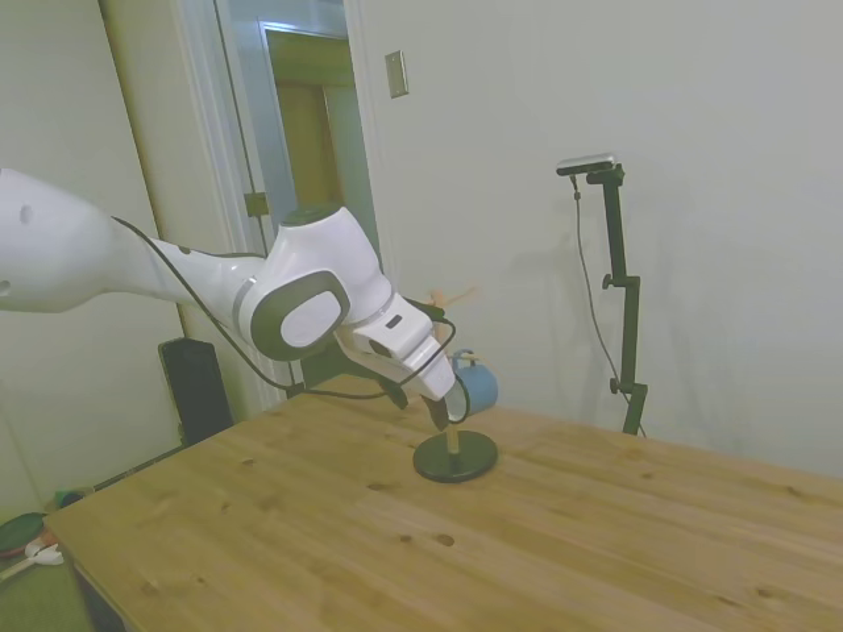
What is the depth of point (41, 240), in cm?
38.0
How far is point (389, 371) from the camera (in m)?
0.68
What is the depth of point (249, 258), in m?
0.62
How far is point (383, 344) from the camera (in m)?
0.59
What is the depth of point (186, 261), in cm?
56.5
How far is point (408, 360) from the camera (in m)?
0.59
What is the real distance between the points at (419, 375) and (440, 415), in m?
0.12
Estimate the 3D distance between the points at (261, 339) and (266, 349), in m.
0.01
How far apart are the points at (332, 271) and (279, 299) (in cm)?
6.6
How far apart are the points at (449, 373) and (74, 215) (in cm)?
40.2
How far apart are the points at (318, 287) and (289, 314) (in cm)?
4.0
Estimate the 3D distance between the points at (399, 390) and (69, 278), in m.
0.46
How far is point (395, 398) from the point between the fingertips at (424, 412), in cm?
4.8
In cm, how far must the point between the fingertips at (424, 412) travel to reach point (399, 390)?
5.0
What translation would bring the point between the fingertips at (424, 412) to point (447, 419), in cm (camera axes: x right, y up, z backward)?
3.1, -0.2, 3.9
